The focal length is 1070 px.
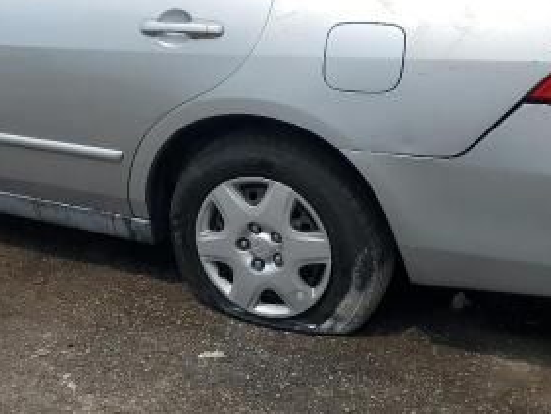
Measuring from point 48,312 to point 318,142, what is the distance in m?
1.15

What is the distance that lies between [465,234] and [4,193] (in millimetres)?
1709

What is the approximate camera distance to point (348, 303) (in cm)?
326

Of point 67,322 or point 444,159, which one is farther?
point 67,322

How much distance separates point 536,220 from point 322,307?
28.9 inches

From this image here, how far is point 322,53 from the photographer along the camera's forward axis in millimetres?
2970

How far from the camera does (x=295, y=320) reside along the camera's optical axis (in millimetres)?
3370

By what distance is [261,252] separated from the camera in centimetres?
333

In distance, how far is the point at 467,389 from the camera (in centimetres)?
310

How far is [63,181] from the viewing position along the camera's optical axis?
361cm

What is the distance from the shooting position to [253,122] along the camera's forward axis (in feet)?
10.5

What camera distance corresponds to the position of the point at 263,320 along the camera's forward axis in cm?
342

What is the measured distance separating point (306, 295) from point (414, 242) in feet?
1.35

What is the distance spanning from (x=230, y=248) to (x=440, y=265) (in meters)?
0.67

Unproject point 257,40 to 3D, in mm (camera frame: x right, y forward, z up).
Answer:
(-51, 3058, 478)

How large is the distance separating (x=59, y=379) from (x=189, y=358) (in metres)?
0.40

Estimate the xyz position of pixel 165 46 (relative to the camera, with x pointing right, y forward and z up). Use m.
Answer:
(-0.33, 3.20, 0.49)

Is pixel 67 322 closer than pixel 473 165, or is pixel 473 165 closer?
pixel 473 165

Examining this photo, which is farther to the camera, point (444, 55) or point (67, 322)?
point (67, 322)

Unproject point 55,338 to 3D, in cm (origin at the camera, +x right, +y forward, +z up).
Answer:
(-71, 341, -42)

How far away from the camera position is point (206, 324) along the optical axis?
3.50 m
